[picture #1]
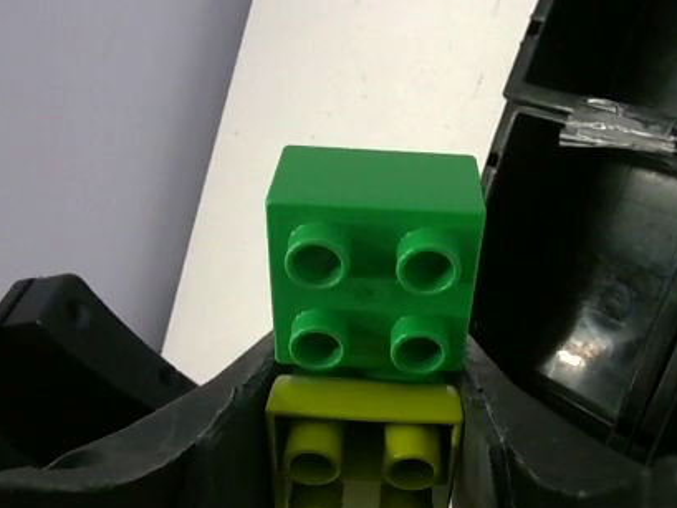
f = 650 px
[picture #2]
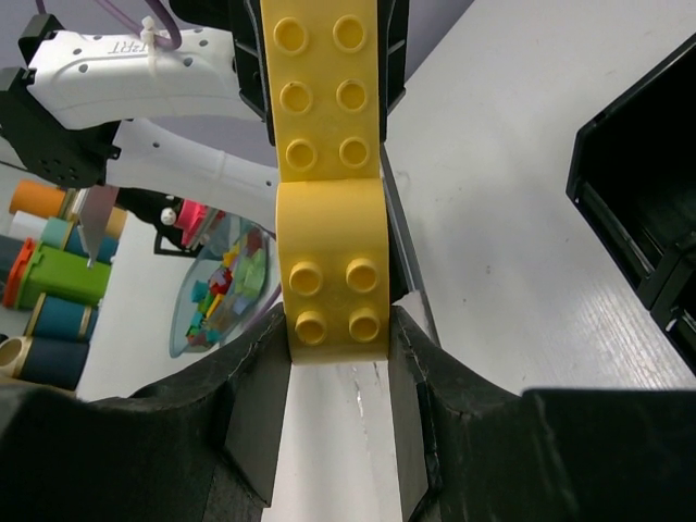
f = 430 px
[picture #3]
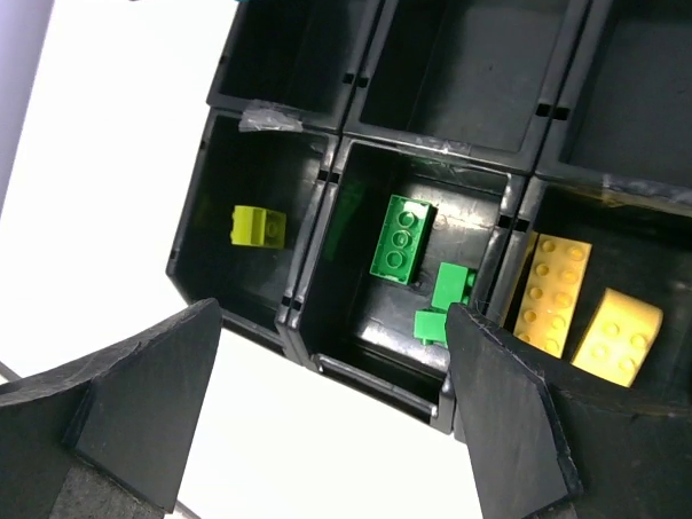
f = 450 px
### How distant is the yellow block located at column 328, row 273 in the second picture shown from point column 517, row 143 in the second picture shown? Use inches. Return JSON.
{"result_in": 15.7}

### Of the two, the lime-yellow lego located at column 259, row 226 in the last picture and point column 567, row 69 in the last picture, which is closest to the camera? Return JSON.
{"result": "point column 567, row 69 in the last picture"}

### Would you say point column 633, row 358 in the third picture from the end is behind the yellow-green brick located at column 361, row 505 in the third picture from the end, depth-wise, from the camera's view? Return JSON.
{"result": true}

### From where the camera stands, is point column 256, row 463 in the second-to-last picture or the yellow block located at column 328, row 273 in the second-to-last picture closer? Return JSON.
{"result": "point column 256, row 463 in the second-to-last picture"}

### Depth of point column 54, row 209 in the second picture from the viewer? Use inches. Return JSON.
{"result_in": 93.2}

